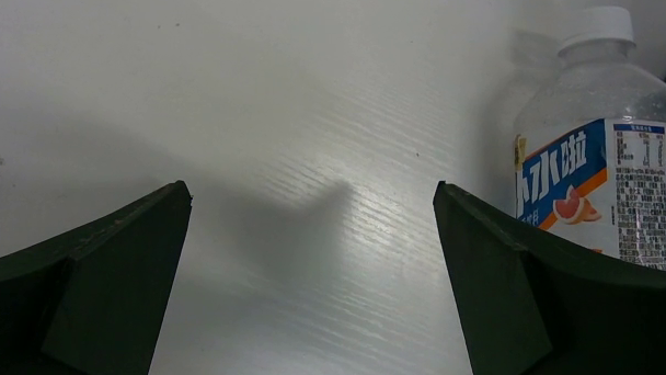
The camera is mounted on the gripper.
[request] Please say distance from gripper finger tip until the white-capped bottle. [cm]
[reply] 11.6
